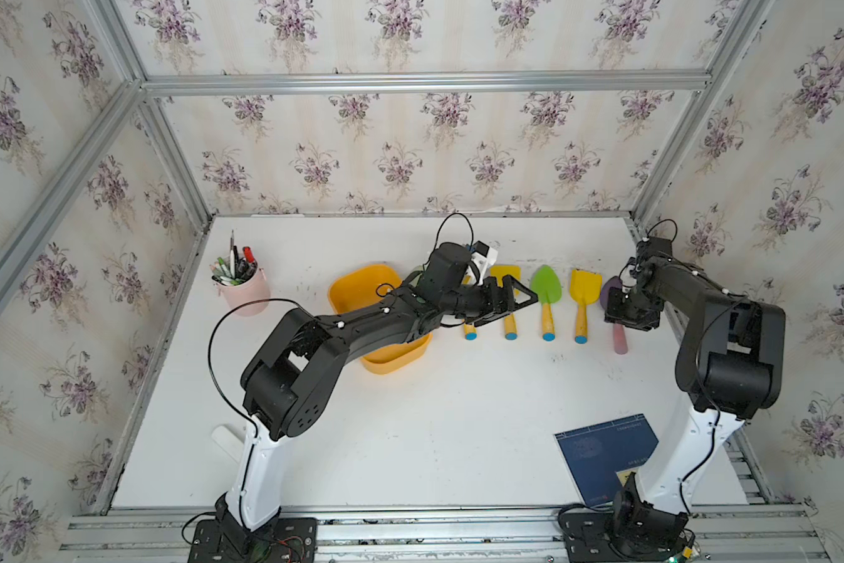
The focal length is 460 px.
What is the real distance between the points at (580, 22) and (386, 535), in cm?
101.2
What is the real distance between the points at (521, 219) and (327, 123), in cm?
57.6
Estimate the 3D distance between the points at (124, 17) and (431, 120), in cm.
64.2
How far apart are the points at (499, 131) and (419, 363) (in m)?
0.578
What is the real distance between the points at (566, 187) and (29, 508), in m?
1.261
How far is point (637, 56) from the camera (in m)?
0.953
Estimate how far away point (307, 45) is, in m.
0.935
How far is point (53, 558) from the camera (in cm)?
73.4
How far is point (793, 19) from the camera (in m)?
0.798
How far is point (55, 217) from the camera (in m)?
0.699
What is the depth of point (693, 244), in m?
1.084
